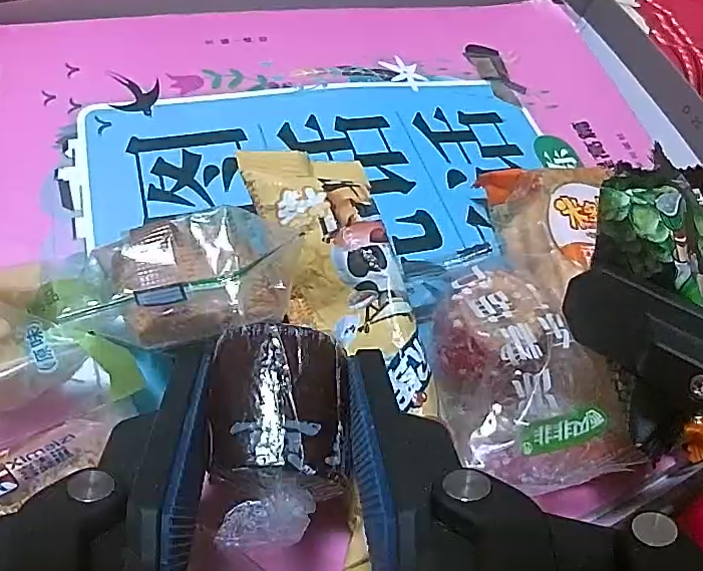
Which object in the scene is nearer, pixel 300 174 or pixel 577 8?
pixel 300 174

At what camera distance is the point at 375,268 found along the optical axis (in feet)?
0.462

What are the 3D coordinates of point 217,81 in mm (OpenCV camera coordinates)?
(-46, -70, 202)

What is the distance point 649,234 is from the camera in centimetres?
11.6

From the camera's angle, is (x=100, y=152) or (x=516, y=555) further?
(x=100, y=152)

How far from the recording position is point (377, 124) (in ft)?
0.680

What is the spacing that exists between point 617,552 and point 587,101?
215mm

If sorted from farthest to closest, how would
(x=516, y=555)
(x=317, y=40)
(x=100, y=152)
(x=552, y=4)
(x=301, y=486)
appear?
(x=552, y=4) → (x=317, y=40) → (x=100, y=152) → (x=301, y=486) → (x=516, y=555)

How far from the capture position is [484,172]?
0.209 metres

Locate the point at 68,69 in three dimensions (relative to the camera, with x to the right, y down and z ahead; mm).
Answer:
(-97, -73, 187)

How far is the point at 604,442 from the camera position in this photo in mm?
129

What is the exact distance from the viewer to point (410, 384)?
0.417ft

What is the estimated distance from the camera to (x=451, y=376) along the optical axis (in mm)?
134

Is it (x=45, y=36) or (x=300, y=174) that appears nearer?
(x=300, y=174)

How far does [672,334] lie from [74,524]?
0.110 meters

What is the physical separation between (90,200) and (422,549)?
0.445ft

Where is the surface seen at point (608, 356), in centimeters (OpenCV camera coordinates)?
(5.6, 1.7, 12.8)

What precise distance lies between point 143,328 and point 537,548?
82 millimetres

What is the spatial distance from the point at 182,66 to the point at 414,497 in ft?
0.566

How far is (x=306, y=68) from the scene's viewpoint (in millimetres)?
216

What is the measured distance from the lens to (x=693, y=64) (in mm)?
285

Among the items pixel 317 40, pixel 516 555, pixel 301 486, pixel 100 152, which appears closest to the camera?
pixel 516 555
